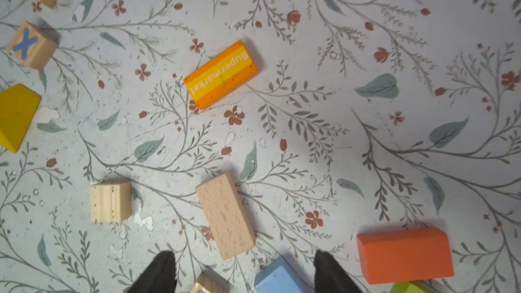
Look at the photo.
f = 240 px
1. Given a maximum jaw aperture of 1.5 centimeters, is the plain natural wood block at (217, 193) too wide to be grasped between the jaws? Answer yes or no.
yes
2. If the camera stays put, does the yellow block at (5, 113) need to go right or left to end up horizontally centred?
right
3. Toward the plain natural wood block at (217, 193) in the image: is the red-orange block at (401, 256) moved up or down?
up
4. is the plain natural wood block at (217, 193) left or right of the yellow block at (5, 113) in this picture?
right
